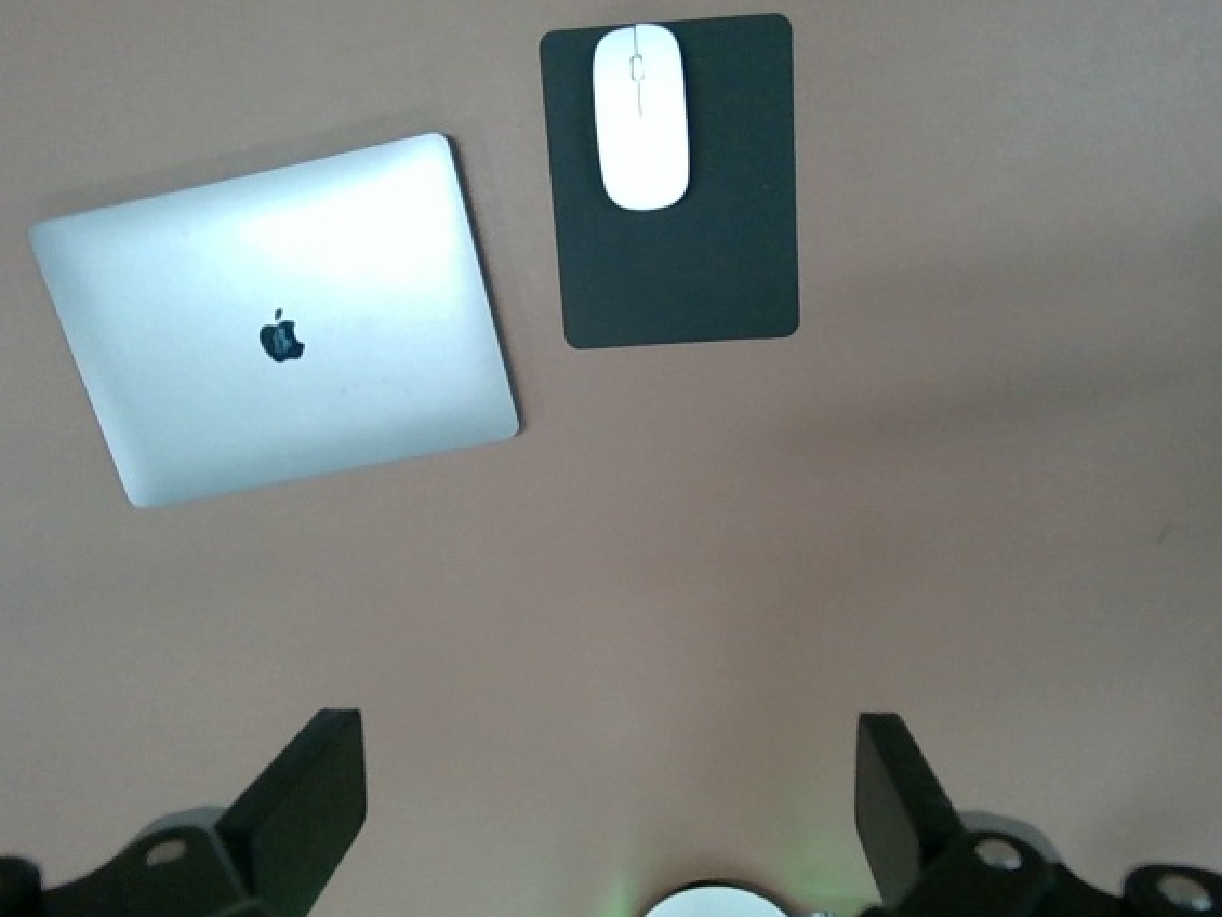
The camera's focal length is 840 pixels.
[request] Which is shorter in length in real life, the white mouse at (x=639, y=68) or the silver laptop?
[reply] the white mouse
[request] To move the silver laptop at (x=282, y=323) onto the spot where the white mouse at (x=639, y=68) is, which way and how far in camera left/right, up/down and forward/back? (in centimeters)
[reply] 25.4 cm right / 15.3 cm up / 6.2 cm back
